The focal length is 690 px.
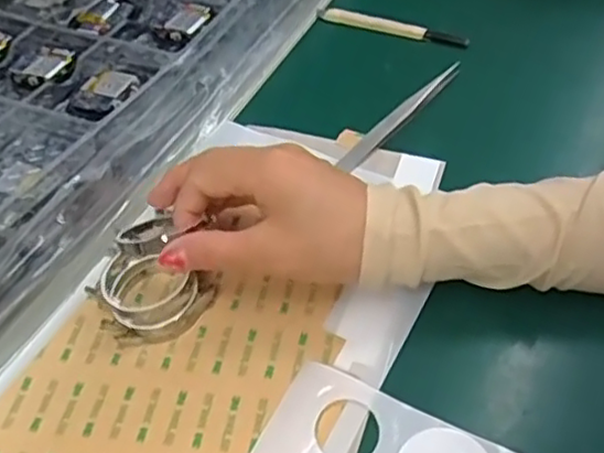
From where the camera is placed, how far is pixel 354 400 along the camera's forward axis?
317 mm

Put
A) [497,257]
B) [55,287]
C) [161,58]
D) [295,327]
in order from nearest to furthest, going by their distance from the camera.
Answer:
[497,257] < [295,327] < [55,287] < [161,58]

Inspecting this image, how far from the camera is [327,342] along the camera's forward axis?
0.341m

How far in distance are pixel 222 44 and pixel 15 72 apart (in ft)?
0.425

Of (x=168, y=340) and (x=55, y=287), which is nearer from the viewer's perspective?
(x=168, y=340)

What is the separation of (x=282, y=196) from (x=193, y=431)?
0.115 metres

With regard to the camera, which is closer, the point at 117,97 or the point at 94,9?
the point at 117,97

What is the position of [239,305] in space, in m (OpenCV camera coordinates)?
(-0.031, 0.040, 0.358)

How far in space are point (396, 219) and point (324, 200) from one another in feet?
0.111

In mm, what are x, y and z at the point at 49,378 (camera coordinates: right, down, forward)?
(-122, 74, 350)

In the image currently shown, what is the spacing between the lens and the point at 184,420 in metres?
0.327

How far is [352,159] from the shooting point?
425 mm

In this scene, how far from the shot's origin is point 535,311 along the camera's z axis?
337 mm

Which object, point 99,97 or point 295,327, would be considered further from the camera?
point 99,97

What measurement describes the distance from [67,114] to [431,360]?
24.9 centimetres

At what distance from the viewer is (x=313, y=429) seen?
31.2 centimetres

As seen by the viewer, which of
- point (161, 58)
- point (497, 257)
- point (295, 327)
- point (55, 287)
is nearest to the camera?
point (497, 257)

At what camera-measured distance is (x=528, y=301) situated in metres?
0.336

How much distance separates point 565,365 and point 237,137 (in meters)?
0.239

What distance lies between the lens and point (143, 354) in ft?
1.152

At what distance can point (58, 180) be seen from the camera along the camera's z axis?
0.379 metres

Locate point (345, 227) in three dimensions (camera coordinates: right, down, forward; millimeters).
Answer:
(20, 0, 308)

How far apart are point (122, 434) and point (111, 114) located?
0.579 feet
